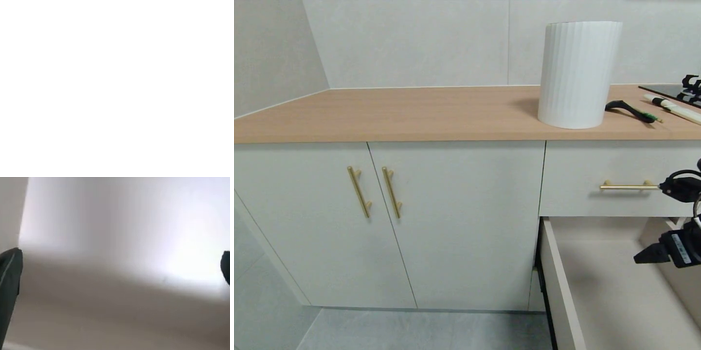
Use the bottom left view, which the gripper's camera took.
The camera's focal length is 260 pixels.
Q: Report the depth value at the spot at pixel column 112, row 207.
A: Approximately 38.5 centimetres
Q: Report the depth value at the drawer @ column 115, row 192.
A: Approximately 38.1 centimetres
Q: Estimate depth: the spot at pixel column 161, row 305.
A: Approximately 41.0 centimetres
